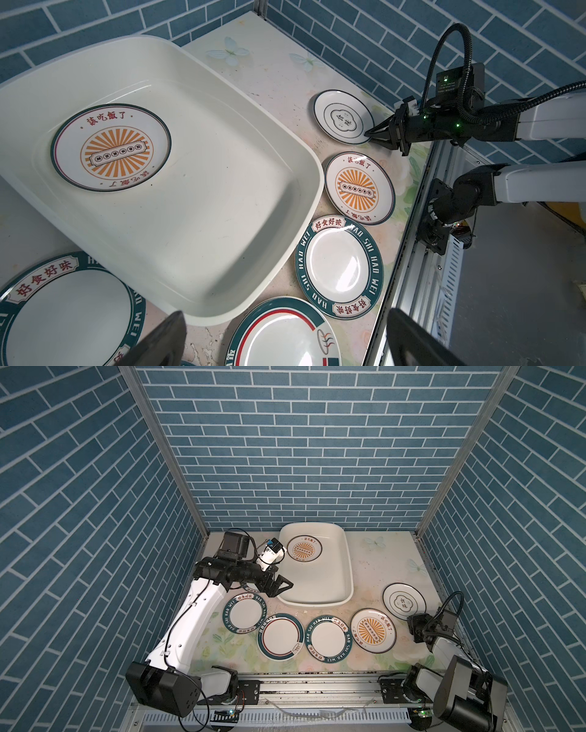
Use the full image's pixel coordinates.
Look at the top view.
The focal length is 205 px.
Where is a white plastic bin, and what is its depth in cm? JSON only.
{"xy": [222, 222], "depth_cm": 37.4}
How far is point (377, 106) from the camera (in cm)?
63.9
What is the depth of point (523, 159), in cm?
61.3
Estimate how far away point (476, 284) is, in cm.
47.4
